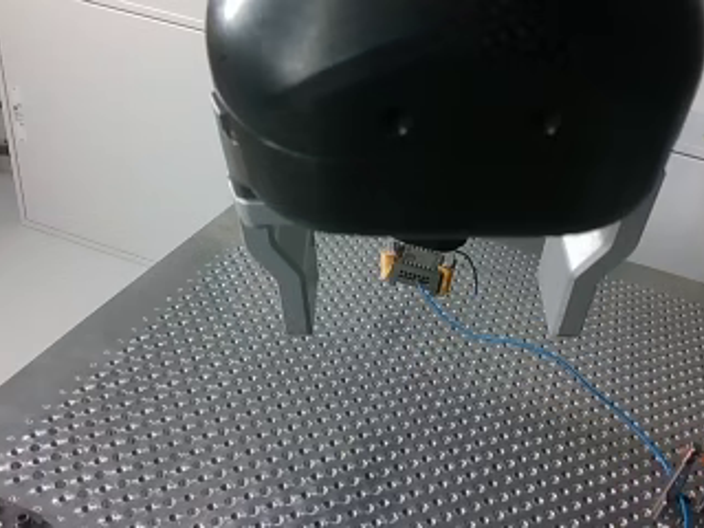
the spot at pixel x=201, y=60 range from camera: 156.9 cm
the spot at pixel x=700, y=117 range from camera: 130.0 cm
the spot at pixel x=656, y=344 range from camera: 77.4 cm
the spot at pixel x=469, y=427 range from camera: 61.8 cm
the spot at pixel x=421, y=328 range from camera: 73.8 cm
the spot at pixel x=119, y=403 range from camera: 58.9 cm
